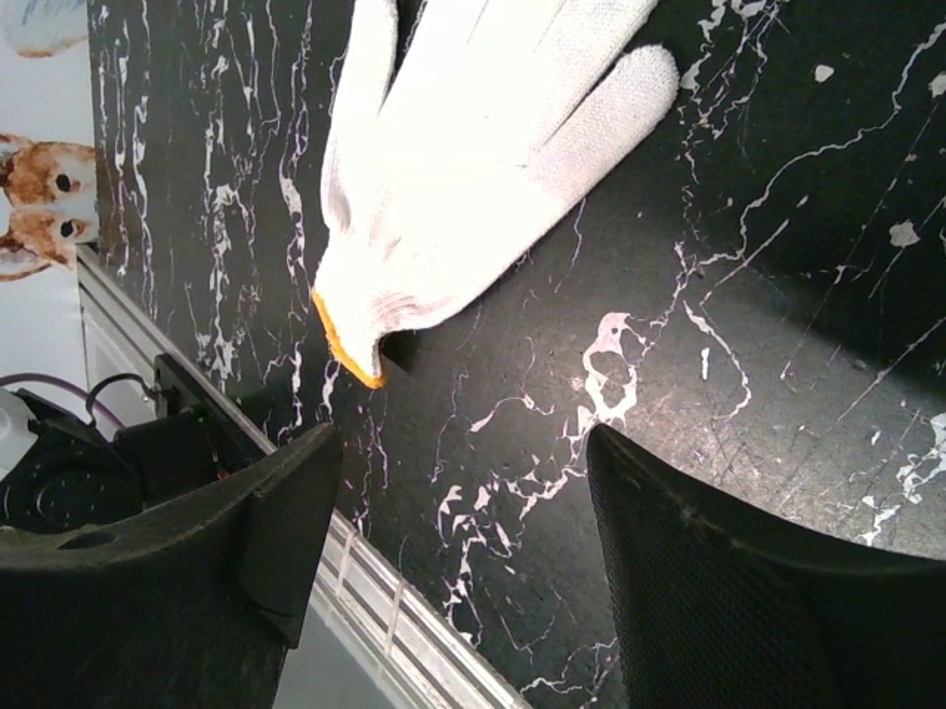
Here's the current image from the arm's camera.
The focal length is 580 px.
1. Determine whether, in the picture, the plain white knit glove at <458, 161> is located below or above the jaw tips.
Above.
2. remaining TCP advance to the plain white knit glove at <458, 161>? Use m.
0.135 m.
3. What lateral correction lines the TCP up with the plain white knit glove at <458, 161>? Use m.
0.004 m to the left.
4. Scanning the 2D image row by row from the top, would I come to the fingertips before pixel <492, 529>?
Yes.
